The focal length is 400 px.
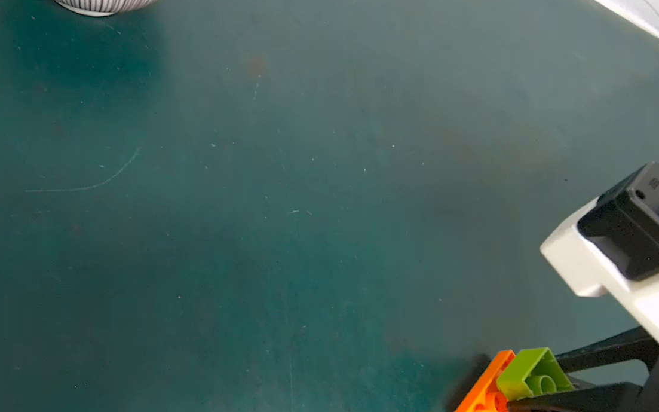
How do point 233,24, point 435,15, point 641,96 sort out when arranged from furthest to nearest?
point 641,96, point 435,15, point 233,24

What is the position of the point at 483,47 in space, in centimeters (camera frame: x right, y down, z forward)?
(14.2, -13.8, 41.6)

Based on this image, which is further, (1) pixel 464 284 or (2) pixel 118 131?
(1) pixel 464 284

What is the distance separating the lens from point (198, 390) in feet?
0.574

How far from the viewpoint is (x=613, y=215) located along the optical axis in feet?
0.521

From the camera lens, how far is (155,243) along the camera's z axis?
0.190 m

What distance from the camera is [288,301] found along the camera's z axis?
0.215 meters

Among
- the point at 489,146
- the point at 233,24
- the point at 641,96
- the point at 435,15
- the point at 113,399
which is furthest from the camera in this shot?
the point at 641,96

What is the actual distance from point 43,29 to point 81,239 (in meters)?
0.111

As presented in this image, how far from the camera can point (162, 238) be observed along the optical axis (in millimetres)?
193

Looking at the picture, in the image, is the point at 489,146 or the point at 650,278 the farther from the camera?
the point at 489,146

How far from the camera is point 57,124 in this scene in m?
0.188

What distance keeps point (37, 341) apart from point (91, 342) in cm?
2.0

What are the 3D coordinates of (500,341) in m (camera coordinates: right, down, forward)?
(0.116, 0.088, 0.283)

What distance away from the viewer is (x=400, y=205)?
284mm

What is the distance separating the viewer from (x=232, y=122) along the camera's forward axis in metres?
0.241

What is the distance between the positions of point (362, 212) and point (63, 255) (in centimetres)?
17.1

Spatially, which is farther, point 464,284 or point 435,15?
point 435,15

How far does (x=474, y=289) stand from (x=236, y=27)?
232 millimetres

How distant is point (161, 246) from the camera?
19.2 cm

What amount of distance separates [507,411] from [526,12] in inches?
16.17

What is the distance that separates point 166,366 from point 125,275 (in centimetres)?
4.5

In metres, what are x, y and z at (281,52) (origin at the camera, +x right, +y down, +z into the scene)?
(-0.035, -0.097, 0.282)
